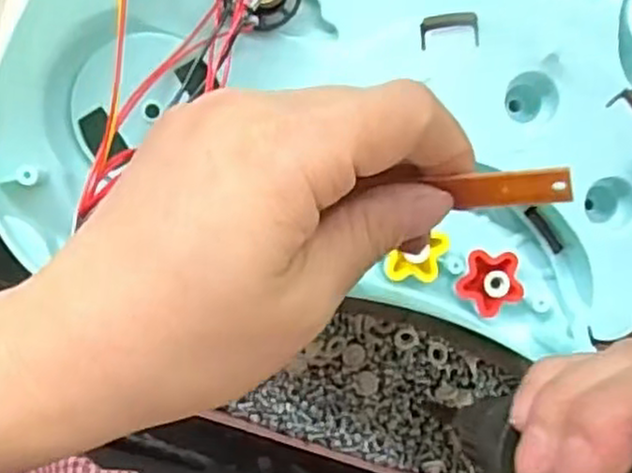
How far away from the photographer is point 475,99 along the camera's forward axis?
10.70 inches

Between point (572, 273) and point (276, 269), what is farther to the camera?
point (572, 273)

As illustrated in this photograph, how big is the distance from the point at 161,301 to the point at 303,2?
145 millimetres

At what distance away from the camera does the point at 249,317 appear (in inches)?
6.53

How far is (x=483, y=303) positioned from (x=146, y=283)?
16.2 cm

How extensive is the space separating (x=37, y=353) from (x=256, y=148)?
2.63 inches

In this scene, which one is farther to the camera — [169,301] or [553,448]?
[553,448]

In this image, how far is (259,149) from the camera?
16.1cm

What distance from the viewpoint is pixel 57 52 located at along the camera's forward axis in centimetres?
23.8

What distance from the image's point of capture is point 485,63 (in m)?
0.271

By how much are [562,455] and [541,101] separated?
5.82 inches

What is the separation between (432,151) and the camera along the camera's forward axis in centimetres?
18.1

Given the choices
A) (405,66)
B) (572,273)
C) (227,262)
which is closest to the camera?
(227,262)

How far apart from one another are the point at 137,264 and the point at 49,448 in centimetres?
4.7

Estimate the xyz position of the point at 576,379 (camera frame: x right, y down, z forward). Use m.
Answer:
(0.068, 0.038, 0.193)

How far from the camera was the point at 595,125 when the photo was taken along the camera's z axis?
27.8 centimetres

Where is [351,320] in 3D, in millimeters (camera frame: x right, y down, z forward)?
(14, 35, 301)

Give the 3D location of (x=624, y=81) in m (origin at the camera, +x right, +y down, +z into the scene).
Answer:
(0.117, -0.059, 0.279)

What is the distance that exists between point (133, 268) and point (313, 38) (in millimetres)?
135

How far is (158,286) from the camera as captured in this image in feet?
0.533

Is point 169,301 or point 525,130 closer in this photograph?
point 169,301

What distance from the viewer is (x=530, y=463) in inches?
7.52

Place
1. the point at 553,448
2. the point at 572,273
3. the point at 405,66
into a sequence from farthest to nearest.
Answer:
the point at 572,273
the point at 405,66
the point at 553,448
